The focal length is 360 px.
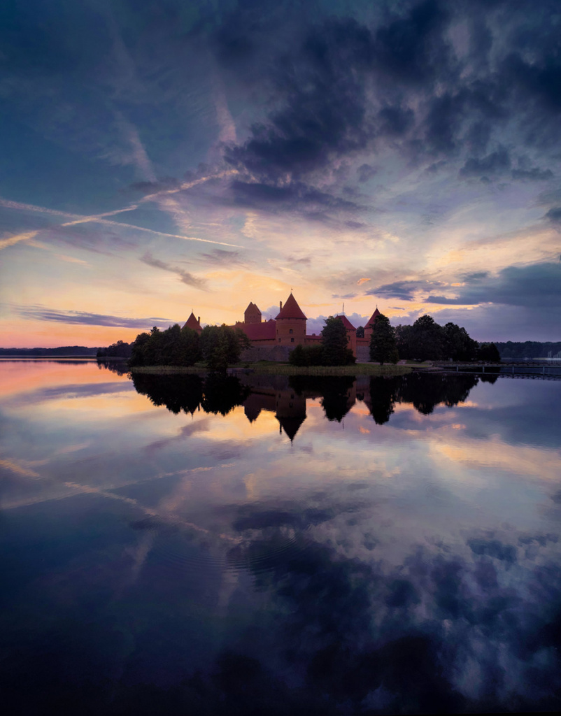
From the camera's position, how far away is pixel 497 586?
22.6 feet

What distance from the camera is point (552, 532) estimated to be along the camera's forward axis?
912 cm

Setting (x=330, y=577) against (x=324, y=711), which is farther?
(x=330, y=577)

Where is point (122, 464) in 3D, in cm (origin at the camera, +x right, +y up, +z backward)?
(-638, -429, -1444)

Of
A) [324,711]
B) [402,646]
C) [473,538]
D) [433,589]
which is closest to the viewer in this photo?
[324,711]

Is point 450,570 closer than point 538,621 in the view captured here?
No

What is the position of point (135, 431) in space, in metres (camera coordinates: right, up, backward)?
(-8.24, -4.19, -20.36)

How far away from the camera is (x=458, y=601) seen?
6.42 metres

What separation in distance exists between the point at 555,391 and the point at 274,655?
51.7 metres

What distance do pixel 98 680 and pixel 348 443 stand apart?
14.3 metres

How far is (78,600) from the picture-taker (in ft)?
21.1

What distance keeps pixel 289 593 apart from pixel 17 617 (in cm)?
460

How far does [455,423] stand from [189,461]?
57.7 feet

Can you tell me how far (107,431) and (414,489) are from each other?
16758mm

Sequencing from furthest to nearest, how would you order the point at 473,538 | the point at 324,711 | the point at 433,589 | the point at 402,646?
the point at 473,538 → the point at 433,589 → the point at 402,646 → the point at 324,711

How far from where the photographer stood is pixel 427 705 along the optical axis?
4.59 meters

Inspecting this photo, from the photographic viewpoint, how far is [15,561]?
7.71 meters

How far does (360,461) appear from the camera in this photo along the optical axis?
14938 mm

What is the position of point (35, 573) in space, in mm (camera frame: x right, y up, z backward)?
(-4968, -4358, -7270)

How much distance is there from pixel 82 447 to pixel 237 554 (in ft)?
40.6

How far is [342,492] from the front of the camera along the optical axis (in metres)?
11.6

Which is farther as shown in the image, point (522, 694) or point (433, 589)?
point (433, 589)

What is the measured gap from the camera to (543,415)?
26.8 metres
